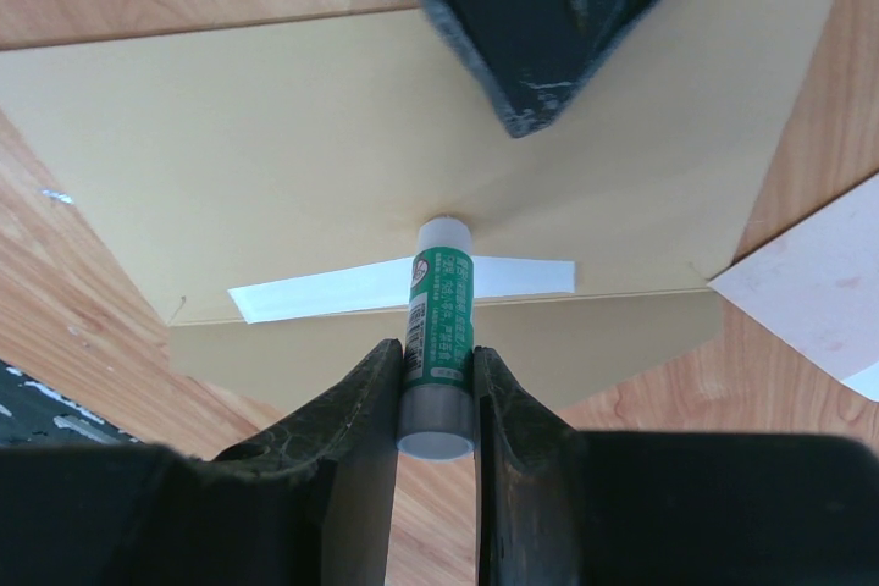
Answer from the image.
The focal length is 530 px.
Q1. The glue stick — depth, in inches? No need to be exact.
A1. Approx. 5 inches.

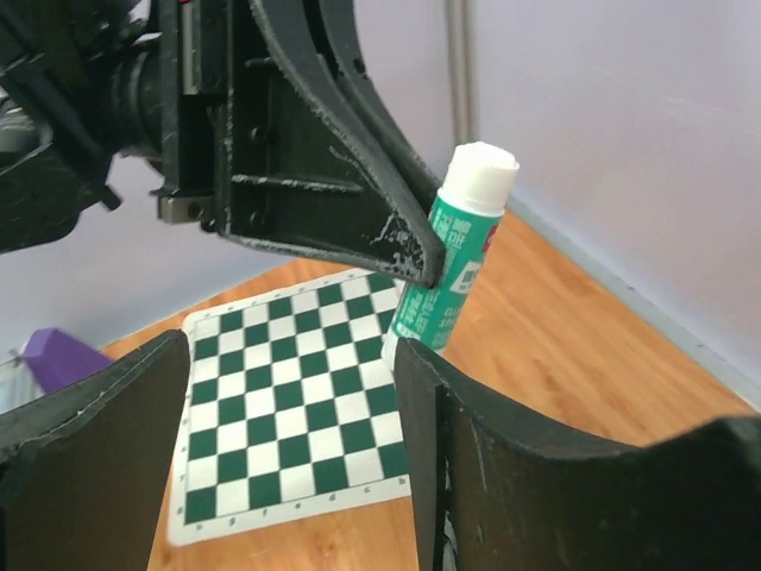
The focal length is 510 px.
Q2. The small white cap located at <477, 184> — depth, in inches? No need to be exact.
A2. Approx. 5 inches.

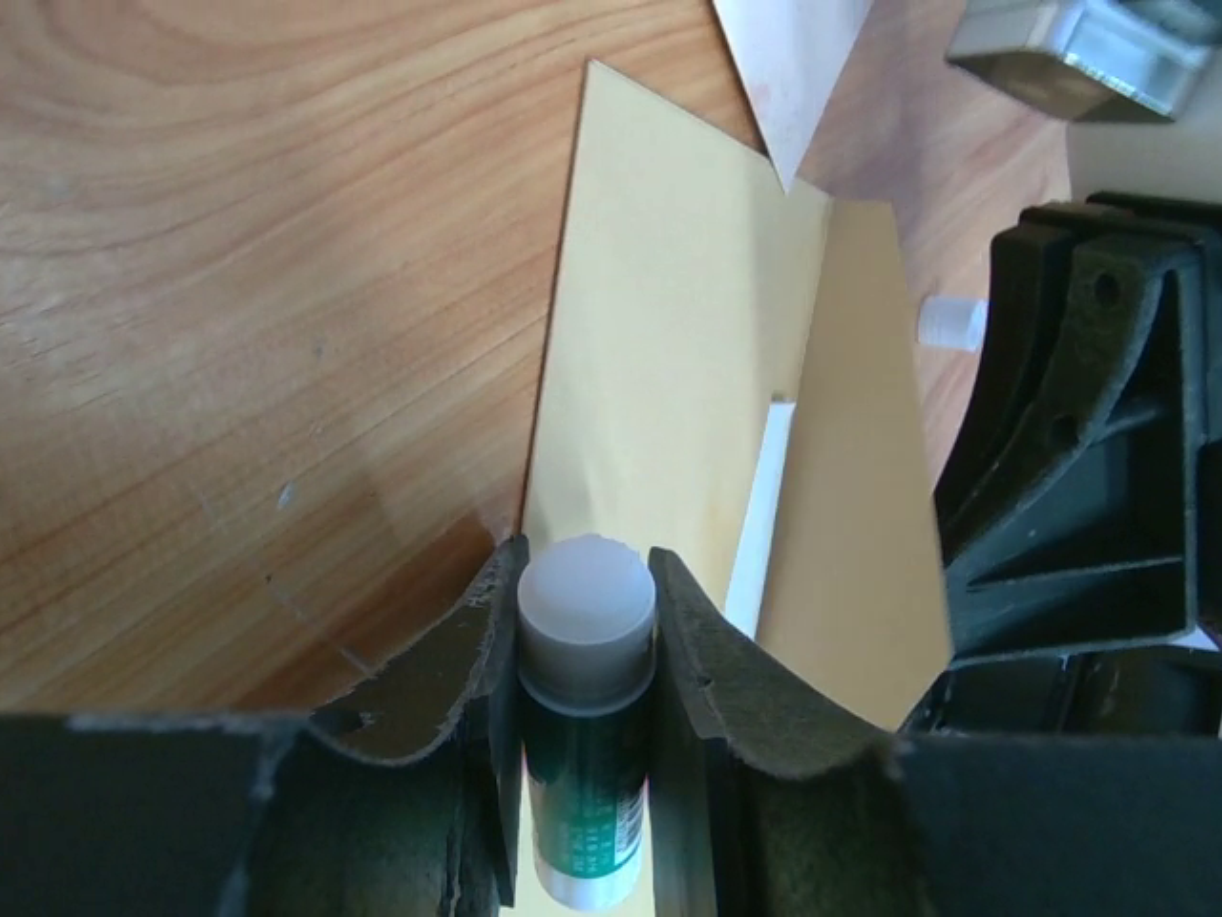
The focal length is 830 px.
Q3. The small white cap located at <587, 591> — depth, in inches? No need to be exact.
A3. Approx. 4 inches.

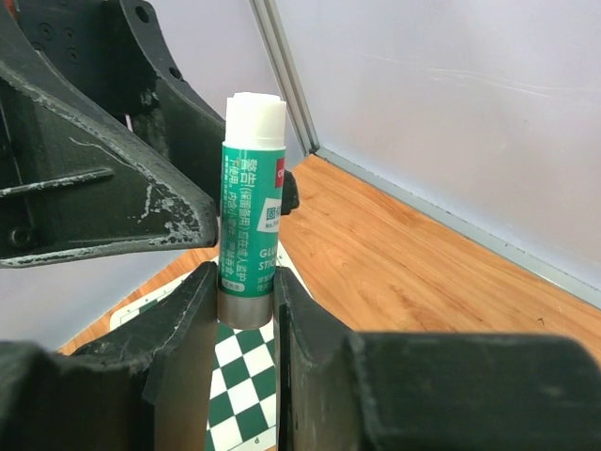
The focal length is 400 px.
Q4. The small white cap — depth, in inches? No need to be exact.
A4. Approx. 4 inches.

